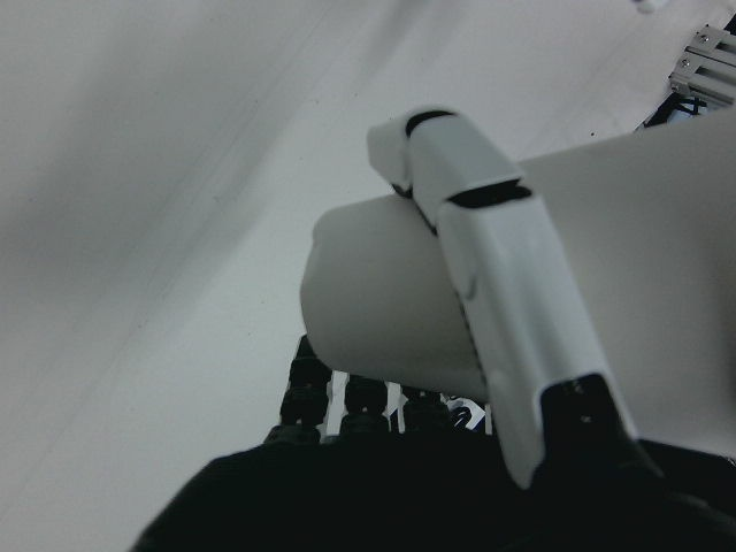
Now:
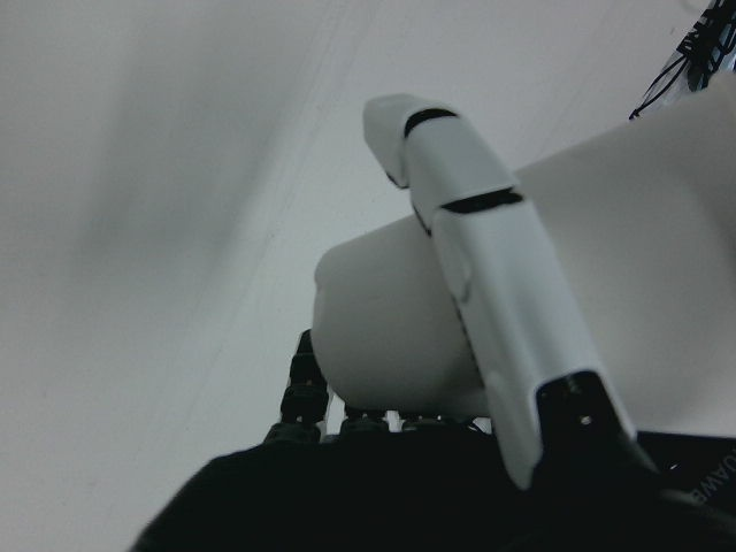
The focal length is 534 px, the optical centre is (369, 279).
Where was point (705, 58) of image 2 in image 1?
hidden
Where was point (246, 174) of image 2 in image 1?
[120, 262]
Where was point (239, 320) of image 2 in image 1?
[83, 421]
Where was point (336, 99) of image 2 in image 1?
[237, 201]
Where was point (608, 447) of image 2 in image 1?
on the gripper
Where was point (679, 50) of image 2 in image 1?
hidden
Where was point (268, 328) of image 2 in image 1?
[117, 432]
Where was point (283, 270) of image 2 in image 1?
[147, 370]
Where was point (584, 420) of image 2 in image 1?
on the gripper
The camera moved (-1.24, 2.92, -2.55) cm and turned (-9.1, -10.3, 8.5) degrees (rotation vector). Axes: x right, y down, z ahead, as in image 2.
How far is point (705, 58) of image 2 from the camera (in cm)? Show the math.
Same point in image 1: hidden, so can't triangulate
Depth: about 60.1 cm
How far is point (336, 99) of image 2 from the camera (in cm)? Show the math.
Same point in image 1: (237, 201)
Lens distortion: small
Corrected for the turn = (237, 201) rotated by (9.1, 10.3, -8.5) degrees = (316, 129)
Disparity in y = 129 - 99 = 30 px
Pixels from centre = 129 - 279 = -150 px
Depth = (focal length * move down - pixels from centre * move ahead) / disparity = (534 * 2.92 - (-150) * (-2.55)) / 30 = (1559.28 - 382.5) / 30 = 1176.78 / 30 = 39.2 cm
